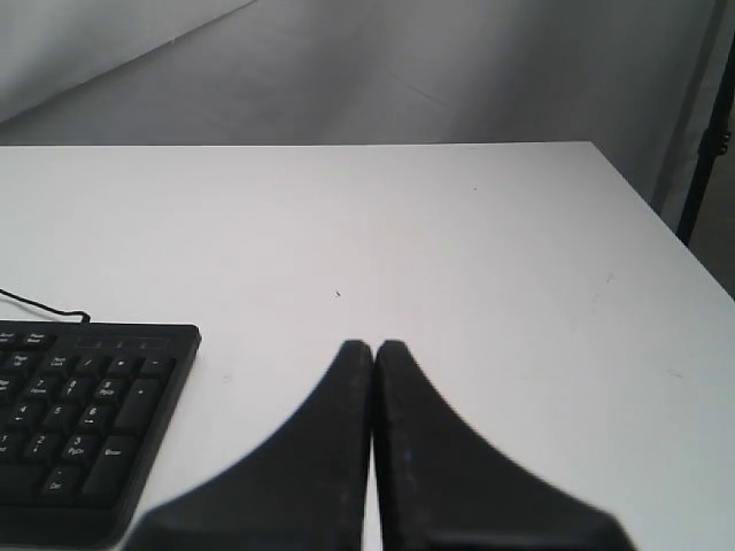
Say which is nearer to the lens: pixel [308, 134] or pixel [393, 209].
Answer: Pixel [393, 209] is in front.
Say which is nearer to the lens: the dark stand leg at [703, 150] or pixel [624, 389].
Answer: Pixel [624, 389] is in front.
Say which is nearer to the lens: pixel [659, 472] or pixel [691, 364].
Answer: Pixel [659, 472] is in front.
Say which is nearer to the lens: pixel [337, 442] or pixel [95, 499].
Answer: Pixel [337, 442] is in front.
